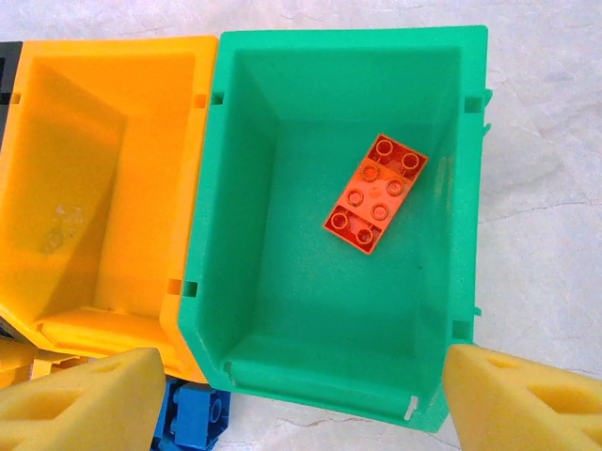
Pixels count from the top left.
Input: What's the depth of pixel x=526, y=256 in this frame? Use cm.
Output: roughly 20.6 centimeters
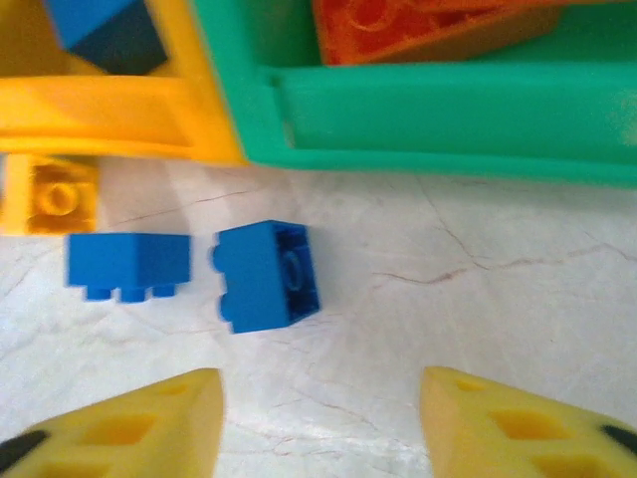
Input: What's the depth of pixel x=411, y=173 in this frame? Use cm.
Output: roughly 13.3 centimeters
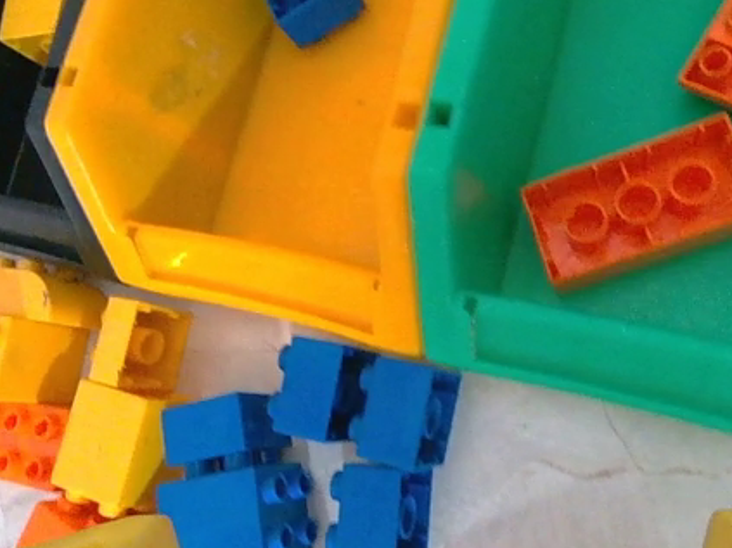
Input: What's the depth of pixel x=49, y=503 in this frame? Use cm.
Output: roughly 25.1 centimeters
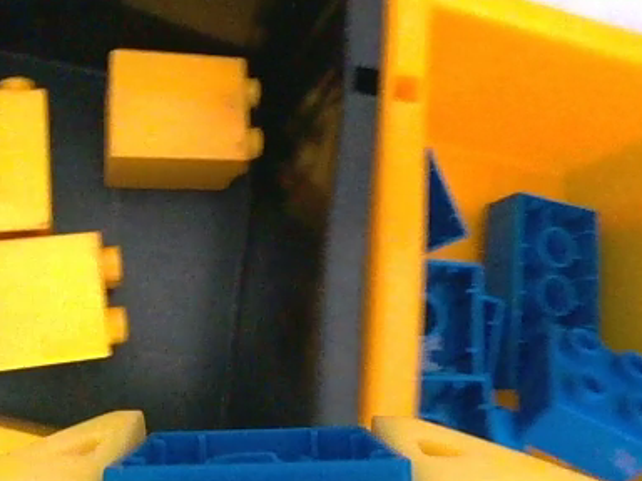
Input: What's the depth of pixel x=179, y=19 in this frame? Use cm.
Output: roughly 17.2 centimeters
